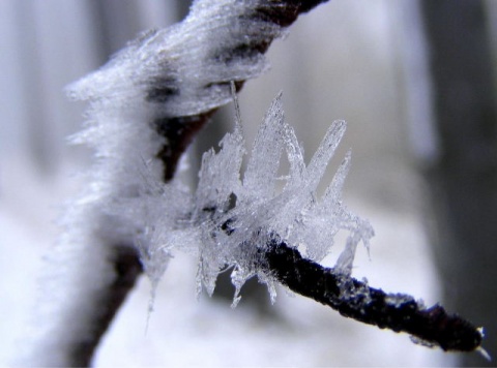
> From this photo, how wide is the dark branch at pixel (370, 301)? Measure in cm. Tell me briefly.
Around 0.4 centimeters across.
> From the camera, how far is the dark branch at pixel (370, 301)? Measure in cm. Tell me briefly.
8.7 centimeters from the camera.
